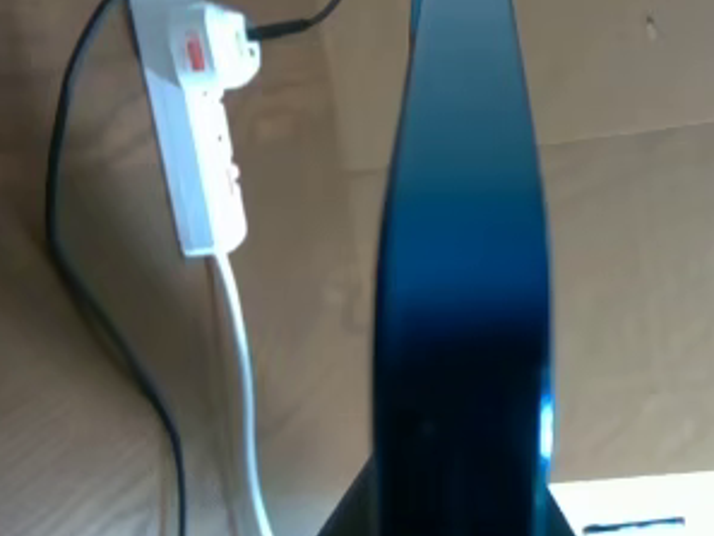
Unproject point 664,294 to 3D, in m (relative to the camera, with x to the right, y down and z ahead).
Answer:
(0.351, 0.031, 0.857)

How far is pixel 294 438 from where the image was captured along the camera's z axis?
0.67m

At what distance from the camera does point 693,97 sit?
79.2 cm

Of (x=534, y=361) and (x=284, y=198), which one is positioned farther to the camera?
(x=284, y=198)

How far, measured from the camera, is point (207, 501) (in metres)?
0.51

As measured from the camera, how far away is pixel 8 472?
1.139ft

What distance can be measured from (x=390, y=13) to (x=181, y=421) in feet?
1.80

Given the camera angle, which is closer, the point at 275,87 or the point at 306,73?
the point at 275,87

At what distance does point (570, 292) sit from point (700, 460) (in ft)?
0.84

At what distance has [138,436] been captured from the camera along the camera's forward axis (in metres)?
0.44

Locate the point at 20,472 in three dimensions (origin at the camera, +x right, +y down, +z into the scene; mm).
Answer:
(-139, 85, 353)

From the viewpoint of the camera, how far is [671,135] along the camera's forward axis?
809 mm

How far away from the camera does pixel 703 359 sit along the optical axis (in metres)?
0.86

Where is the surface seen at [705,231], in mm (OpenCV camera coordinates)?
(387, -39, 826)

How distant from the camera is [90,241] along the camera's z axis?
422 millimetres

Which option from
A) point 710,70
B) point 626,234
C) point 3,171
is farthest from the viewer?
point 626,234

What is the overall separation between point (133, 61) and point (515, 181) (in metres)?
0.46

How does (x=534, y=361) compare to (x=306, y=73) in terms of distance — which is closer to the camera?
(x=534, y=361)

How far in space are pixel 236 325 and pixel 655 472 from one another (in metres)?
0.61

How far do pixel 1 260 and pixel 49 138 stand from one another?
7.3 cm

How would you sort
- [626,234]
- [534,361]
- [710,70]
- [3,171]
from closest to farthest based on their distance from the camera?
[534,361]
[3,171]
[710,70]
[626,234]

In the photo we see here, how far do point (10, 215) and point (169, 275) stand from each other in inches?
5.55

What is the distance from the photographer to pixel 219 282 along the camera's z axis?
56.3cm
